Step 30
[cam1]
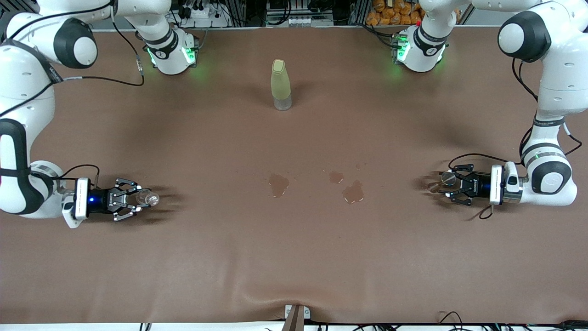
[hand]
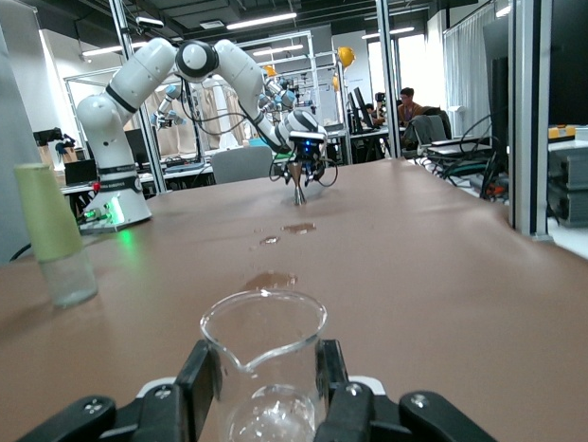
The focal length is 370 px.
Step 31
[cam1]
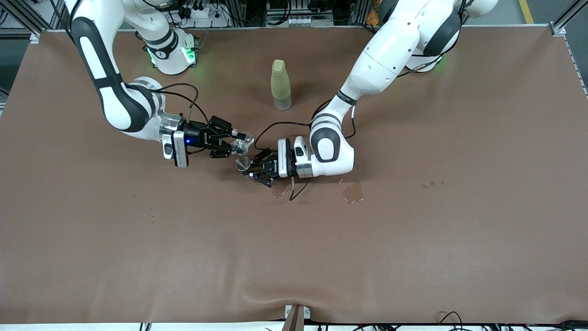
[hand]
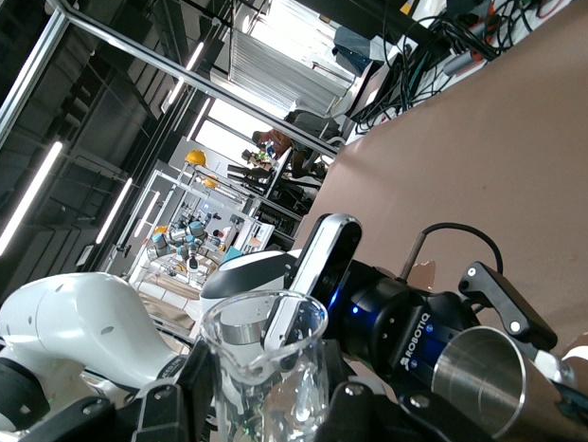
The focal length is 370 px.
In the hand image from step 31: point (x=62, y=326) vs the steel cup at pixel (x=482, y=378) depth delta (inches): 8
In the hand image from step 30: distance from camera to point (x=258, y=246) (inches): 30
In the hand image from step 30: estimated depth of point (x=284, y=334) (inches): 7
